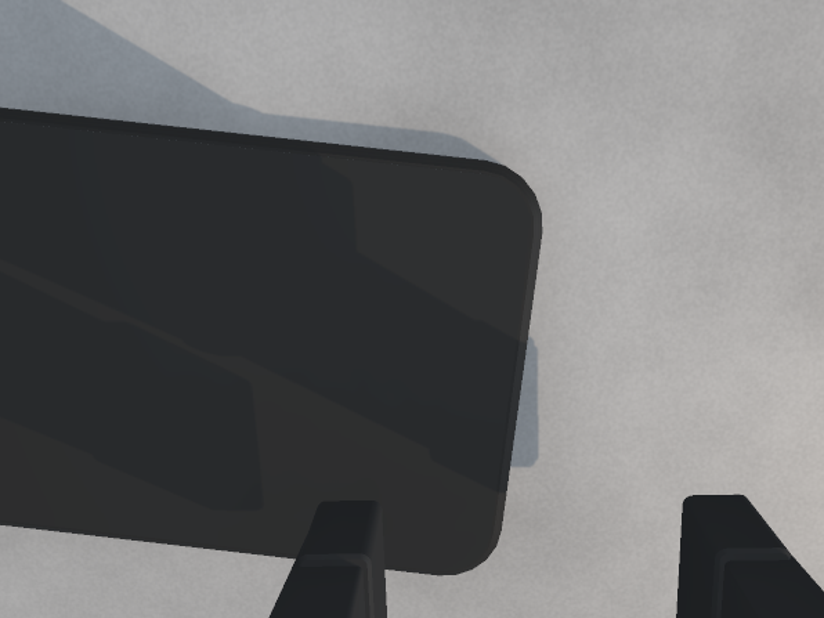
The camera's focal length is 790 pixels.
Which is closer, the phone or the spot at pixel x=480, y=588, to the gripper fingertips? Answer in a sentence.
That's the spot at pixel x=480, y=588.
How big is the gap between the gripper tips and the spot at pixel x=35, y=550? A rough figure will do. Tell me briefly.
10 centimetres in a straight line.
